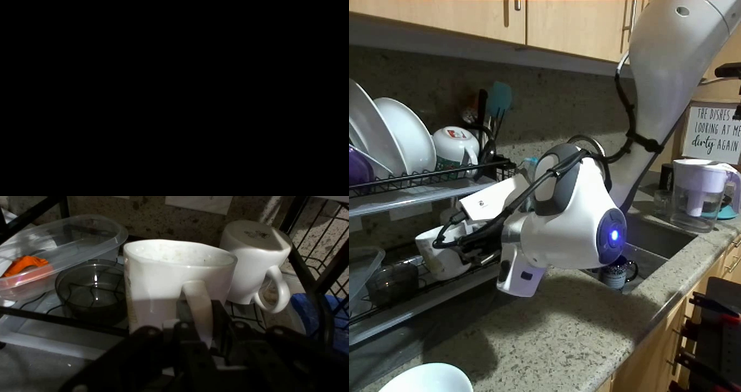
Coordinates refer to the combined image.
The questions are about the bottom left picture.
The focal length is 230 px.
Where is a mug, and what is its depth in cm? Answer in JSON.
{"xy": [154, 289], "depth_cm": 17.2}
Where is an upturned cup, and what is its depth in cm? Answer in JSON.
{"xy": [251, 262], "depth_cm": 31.5}
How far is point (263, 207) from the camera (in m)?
0.402
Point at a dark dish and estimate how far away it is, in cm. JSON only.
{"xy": [95, 299], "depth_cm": 34.6}
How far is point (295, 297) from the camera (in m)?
0.367
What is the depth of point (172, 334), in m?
0.124
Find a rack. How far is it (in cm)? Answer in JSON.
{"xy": [47, 319], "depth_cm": 27.5}
